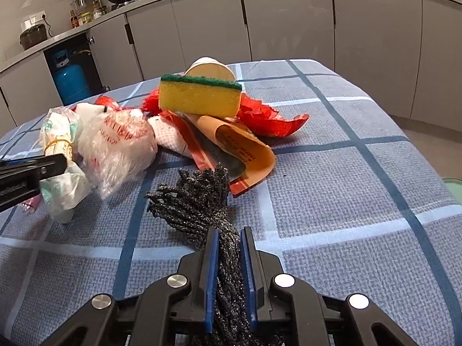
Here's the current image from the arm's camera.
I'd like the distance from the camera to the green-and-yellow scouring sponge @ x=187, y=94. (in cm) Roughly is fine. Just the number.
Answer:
18
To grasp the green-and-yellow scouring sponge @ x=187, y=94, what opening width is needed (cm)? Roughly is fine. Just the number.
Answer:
3
